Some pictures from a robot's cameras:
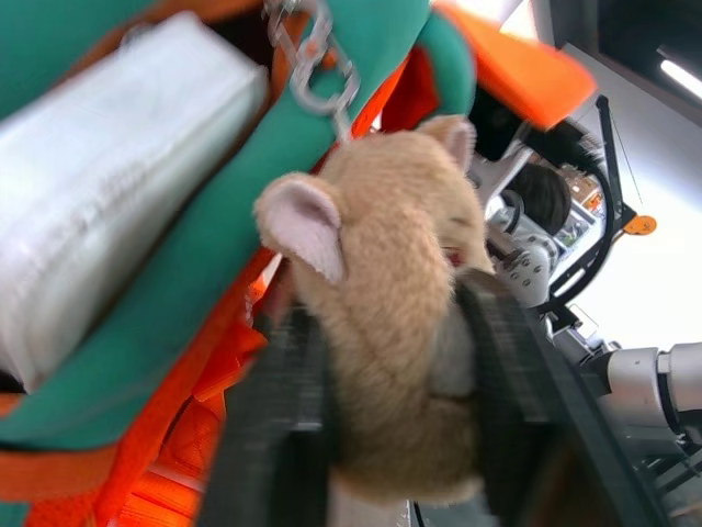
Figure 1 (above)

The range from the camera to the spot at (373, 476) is 0.073 meters.
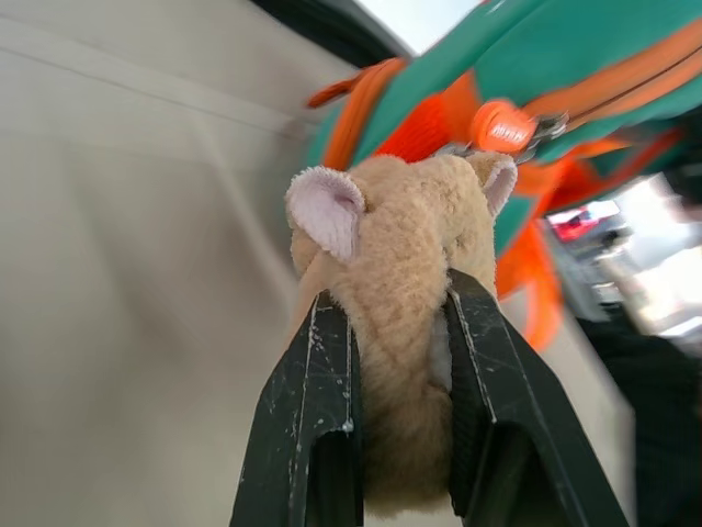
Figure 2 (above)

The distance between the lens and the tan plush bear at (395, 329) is 0.071 meters.
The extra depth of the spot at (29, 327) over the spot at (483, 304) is 0.042 meters.
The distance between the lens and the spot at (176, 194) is 0.184 meters.
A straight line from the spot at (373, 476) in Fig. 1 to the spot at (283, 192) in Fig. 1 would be 0.051 meters long.
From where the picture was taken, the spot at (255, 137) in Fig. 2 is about 0.252 meters away.
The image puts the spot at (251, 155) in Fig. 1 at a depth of 0.092 meters.
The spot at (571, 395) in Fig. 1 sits 0.061 meters from the camera.
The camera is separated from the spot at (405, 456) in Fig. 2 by 0.068 meters.
